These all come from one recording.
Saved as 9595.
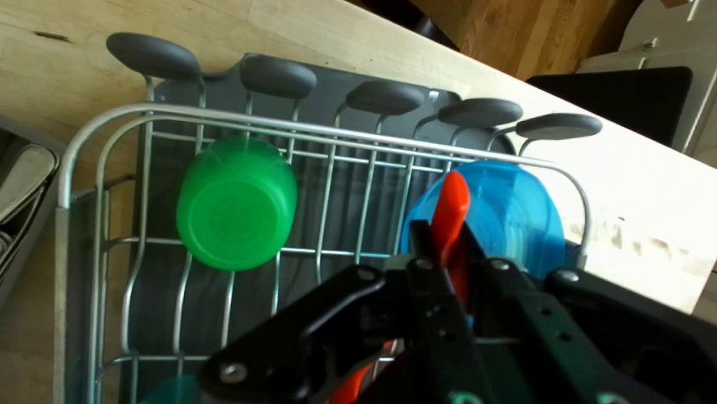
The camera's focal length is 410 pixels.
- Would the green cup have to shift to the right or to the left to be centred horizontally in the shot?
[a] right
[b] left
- a
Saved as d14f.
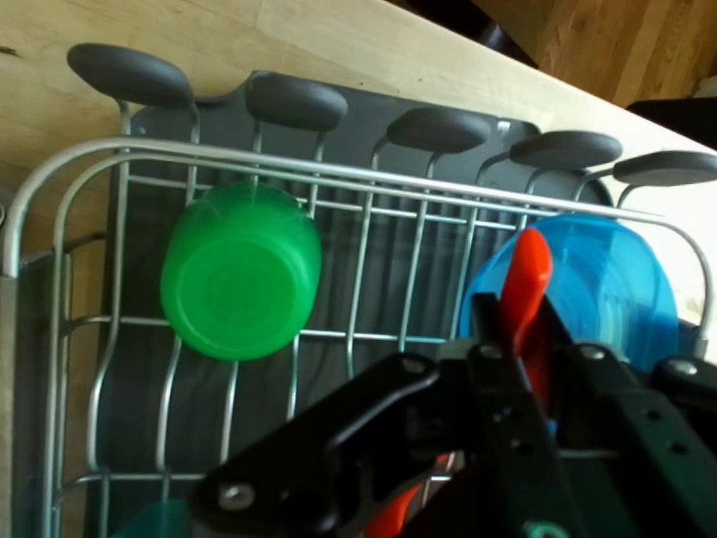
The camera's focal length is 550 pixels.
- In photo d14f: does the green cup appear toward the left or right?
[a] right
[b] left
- b
